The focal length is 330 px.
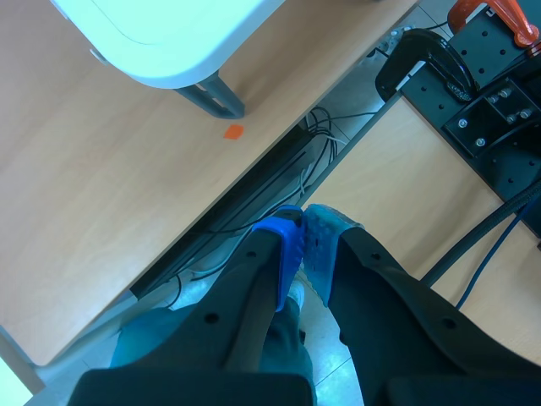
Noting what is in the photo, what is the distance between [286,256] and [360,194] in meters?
0.328

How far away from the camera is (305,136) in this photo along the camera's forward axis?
2.057ft

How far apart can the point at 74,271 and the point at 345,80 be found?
0.876m

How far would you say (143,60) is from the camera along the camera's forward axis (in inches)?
8.98

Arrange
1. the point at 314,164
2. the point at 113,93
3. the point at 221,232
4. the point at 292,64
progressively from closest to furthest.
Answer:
the point at 292,64 < the point at 113,93 < the point at 221,232 < the point at 314,164

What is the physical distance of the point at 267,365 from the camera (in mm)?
694

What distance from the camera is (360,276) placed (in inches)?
3.63

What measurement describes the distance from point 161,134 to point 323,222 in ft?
1.339

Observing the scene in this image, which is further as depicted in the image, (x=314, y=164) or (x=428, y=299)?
(x=314, y=164)

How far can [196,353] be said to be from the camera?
6.1 centimetres

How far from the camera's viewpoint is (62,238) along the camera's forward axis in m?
0.498

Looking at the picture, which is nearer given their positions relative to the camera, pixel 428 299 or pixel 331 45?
pixel 428 299

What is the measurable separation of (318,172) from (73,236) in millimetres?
711

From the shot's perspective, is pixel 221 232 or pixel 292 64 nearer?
pixel 292 64

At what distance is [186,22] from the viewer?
225mm

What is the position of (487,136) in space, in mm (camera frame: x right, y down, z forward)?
(248, -85, 381)

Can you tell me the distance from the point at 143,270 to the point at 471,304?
446 mm

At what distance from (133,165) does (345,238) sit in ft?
1.449

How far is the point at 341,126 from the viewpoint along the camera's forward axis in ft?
3.336

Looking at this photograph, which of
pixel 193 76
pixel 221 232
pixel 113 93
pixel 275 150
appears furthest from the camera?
pixel 221 232

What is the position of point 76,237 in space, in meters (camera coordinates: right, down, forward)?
(-0.296, 0.041, 0.495)

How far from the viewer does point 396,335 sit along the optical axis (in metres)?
0.076

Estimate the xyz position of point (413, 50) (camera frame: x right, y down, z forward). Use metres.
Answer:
(0.173, -0.197, 0.406)
